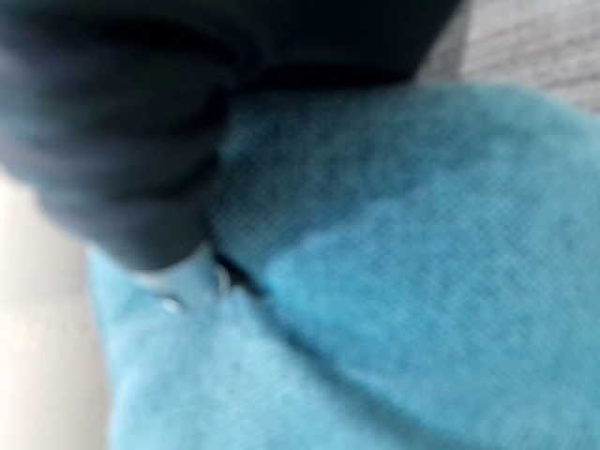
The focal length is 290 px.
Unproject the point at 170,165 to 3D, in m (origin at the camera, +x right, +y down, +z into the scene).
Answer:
(-0.028, -0.018, 0.071)

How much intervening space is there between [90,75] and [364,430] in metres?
0.119

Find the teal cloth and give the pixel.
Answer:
(422, 282)

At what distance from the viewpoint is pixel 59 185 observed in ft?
0.229

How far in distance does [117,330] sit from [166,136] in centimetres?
9.0

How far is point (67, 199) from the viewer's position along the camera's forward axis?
0.243ft

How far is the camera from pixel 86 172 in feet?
0.214

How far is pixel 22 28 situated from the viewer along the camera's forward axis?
52mm

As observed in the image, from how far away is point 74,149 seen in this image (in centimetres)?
6.1

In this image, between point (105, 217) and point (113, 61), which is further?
point (105, 217)

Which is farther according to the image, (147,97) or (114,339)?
(114,339)

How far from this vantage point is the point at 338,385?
101mm

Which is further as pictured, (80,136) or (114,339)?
(114,339)

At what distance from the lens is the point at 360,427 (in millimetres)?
98

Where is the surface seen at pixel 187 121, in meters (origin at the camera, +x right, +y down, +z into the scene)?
(-0.022, -0.026, 0.066)

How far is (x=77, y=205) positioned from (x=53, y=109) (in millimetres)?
23

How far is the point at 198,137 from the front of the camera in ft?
0.230
